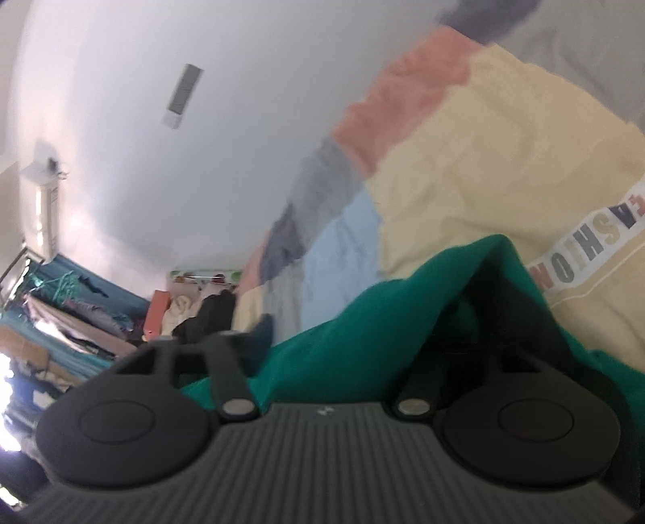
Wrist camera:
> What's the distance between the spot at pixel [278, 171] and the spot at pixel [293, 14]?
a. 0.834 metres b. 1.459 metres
a
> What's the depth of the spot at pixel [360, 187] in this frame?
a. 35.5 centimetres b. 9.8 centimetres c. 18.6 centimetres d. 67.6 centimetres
a
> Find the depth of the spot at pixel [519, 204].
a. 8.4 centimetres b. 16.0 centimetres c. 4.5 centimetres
b
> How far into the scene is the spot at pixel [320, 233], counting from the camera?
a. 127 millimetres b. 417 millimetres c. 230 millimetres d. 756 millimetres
b
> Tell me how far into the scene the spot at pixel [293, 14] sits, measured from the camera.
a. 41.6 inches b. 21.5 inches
a
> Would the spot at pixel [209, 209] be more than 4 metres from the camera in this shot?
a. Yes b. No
b
